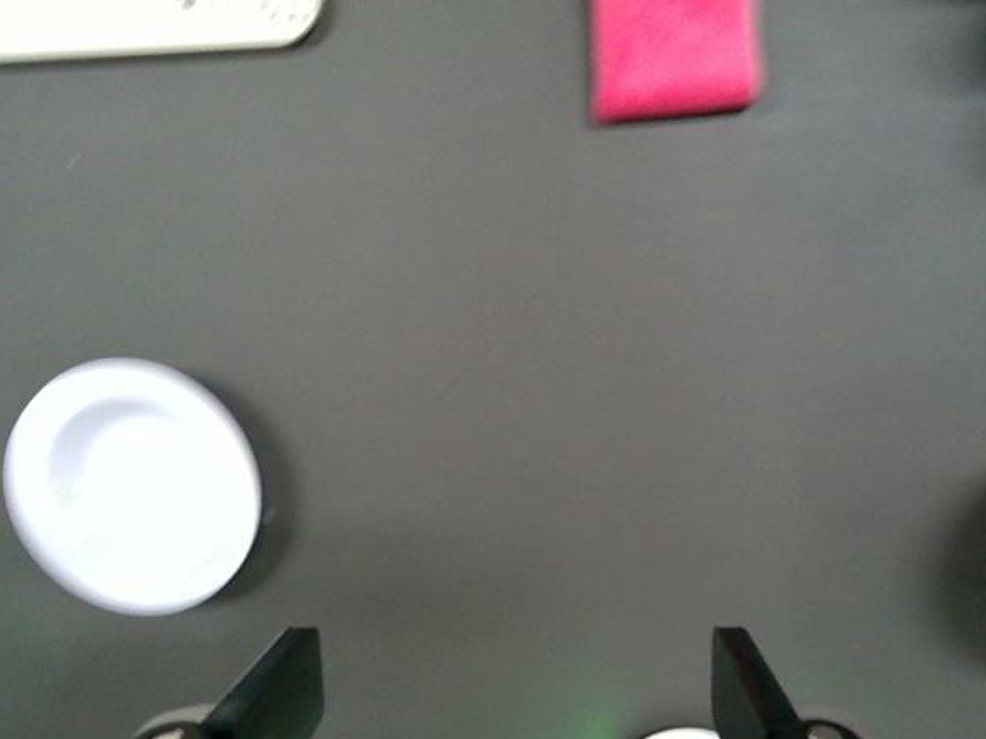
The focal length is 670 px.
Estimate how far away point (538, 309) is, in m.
0.546
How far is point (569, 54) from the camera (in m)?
0.504
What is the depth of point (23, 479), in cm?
58.5
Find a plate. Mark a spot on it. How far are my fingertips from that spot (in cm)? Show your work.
Where the fingertips would meet: at (504, 658), depth ~ 16.4 cm
Plate: at (131, 478), depth ~ 59.7 cm
Forward = object depth - fingertip depth = 59.7 - 16.4 = 43.3 cm
Right of the fingertips ~ -36.5 cm
Down from the fingertips ~ -0.4 cm
Straight-line distance = sqrt(forward**2 + right**2 + down**2) = sqrt(43.3**2 + (-36.5)**2 + (-0.4)**2) = 56.6 cm
